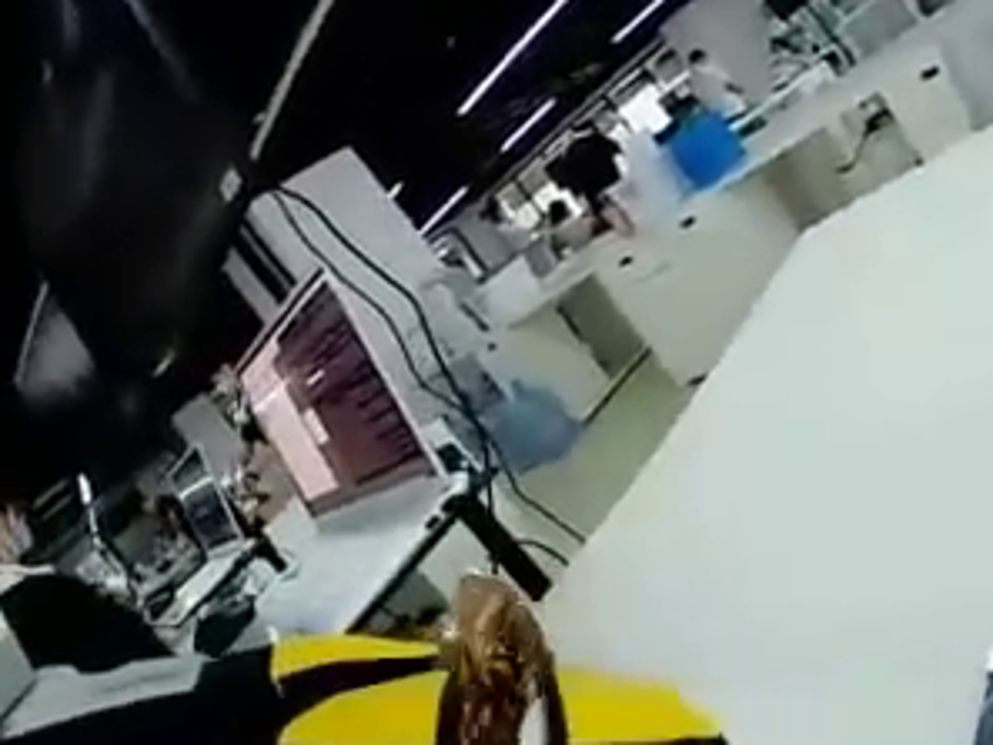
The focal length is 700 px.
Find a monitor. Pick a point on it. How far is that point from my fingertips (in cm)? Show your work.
Where the fingertips would meet: pixel (557, 649), depth ~ 12.8 cm
Monitor: pixel (322, 399), depth ~ 73.6 cm
Ahead = object depth - fingertip depth = 73.6 - 12.8 = 60.8 cm
Right of the fingertips ~ -20.0 cm
Down from the fingertips ~ -1.6 cm
Straight-line distance = sqrt(ahead**2 + right**2 + down**2) = sqrt(60.8**2 + (-20.0)**2 + (-1.6)**2) = 64.0 cm
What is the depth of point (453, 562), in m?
2.15
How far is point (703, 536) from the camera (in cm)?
53.1
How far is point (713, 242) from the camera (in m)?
2.67
